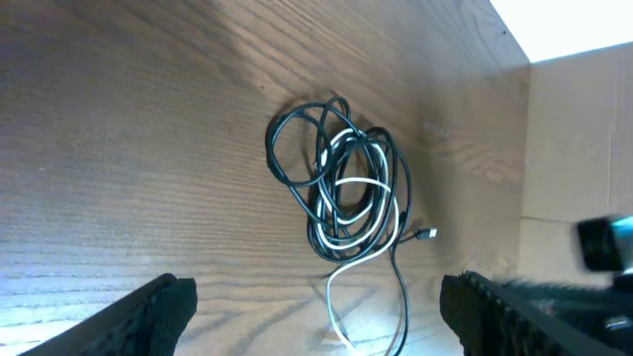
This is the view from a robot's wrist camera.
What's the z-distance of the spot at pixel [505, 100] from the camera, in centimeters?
around 72.3 cm

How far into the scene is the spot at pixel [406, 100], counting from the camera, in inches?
around 16.8 in

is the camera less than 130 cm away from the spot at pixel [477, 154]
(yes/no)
yes

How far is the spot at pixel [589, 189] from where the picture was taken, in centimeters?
around 75.0 cm

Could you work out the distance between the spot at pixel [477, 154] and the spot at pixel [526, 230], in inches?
around 14.6 in

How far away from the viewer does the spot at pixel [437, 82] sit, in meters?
around 0.488 m

